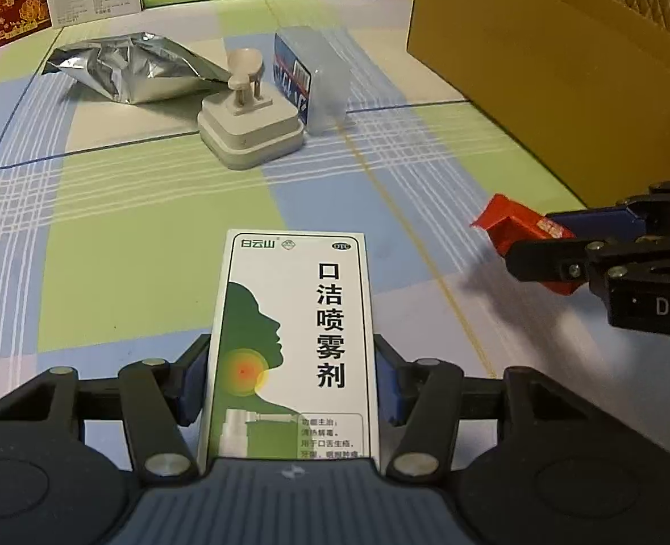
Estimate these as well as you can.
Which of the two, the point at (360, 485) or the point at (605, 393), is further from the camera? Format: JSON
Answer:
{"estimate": "point at (605, 393)"}
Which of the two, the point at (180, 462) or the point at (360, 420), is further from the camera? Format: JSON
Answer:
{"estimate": "point at (360, 420)"}
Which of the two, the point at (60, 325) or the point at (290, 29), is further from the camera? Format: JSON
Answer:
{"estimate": "point at (290, 29)"}
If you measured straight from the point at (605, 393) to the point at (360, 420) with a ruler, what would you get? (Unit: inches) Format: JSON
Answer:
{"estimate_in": 6.5}
